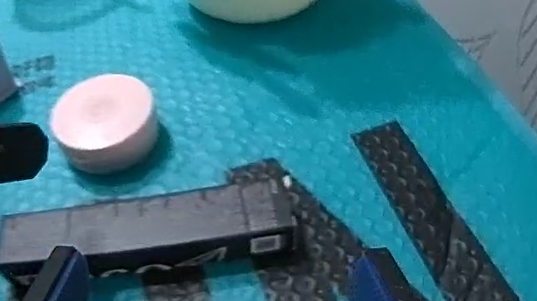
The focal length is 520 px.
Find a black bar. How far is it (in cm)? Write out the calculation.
Location: (149, 229)
Edge pixels: (141, 197), (150, 269)
Size in pixels = sqrt((150 - 141)^2 + (269 - 197)^2) = 73 px
Real size: about 2.8 cm
Distance = focal length * real size / size in pixels = 520 * 2.8 / 73 = 19.9 cm
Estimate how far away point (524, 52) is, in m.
0.326
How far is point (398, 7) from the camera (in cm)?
30.2
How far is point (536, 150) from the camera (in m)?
0.208
